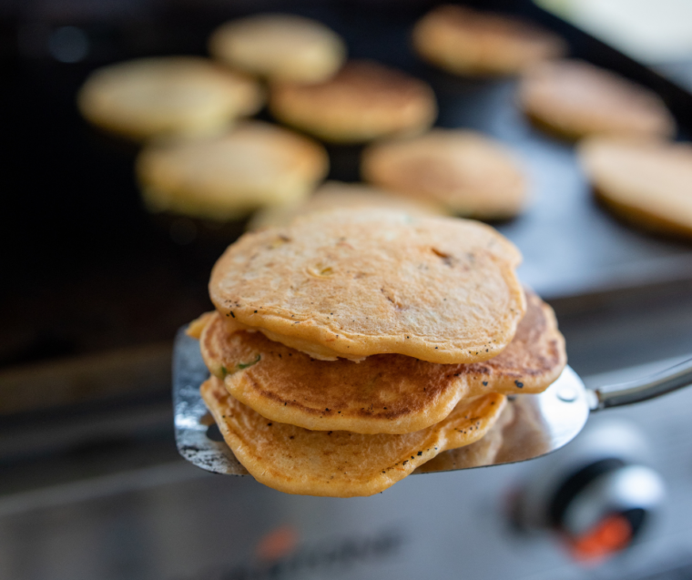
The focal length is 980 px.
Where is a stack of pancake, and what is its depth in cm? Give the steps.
Pixel: (367, 347)
Edges: (203, 385), (550, 309)
Size in pixels = sqrt((550 - 203)**2 + (385 - 309)**2) = 355 px
Actual size ~ 9.3 cm
Depth = focal length * actual size / size in pixels = 980 * 9.3 / 355 = 25.7 cm
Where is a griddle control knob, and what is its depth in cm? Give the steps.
Pixel: (592, 491)
Edges: (523, 529), (650, 458)
Size in pixels = sqrt((650 - 523)**2 + (529 - 458)**2) = 145 px
Actual size ~ 6.5 cm
Depth = focal length * actual size / size in pixels = 980 * 6.5 / 145 = 43.9 cm
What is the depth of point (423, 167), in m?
0.601
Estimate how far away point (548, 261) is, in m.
0.517
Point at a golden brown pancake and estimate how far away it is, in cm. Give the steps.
Pixel: (378, 378)
Edges: (225, 383), (561, 370)
Size in pixels = sqrt((561 - 225)**2 + (383 - 370)**2) = 336 px
Actual size ~ 8.8 cm
Depth = focal length * actual size / size in pixels = 980 * 8.8 / 336 = 25.7 cm
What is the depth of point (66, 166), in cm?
58.1
